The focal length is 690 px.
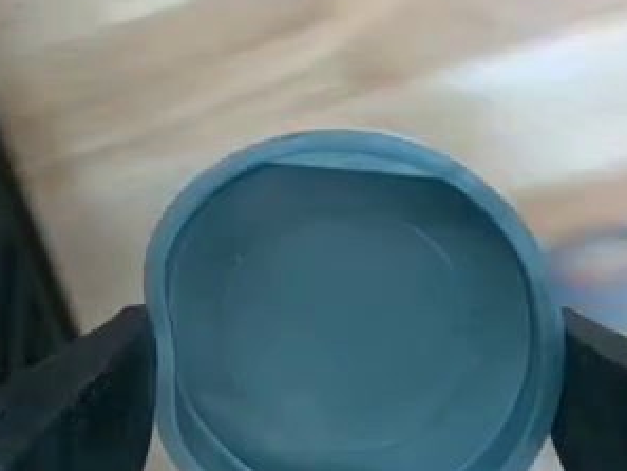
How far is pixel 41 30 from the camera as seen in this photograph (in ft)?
0.696

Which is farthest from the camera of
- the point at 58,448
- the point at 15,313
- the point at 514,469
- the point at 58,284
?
the point at 58,284

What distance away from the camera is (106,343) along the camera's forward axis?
3.49 inches

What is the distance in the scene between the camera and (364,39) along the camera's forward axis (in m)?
0.211

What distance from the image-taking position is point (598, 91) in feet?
0.699

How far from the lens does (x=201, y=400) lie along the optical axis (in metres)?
0.110

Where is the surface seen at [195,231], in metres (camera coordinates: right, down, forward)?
(-0.018, -0.001, 0.104)

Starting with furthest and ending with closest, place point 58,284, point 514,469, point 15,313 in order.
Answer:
point 58,284
point 15,313
point 514,469

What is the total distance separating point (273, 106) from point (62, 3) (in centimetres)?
7.4

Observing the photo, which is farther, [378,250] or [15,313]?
[15,313]

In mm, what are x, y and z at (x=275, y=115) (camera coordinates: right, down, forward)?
(-12, -39, 218)

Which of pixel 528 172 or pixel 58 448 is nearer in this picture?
pixel 58 448

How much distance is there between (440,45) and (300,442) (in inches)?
5.56

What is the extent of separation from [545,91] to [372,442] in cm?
14.3

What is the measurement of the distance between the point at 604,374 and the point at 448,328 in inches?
1.03

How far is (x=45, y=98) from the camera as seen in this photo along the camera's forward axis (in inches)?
8.60

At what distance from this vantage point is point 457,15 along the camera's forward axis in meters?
0.208

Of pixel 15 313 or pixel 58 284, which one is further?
pixel 58 284

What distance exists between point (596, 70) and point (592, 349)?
0.482ft

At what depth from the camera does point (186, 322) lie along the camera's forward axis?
4.22 inches

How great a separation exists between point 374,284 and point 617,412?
38 mm

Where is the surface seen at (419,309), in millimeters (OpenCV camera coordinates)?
(16, 11, 107)

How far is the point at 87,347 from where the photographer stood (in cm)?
8.8
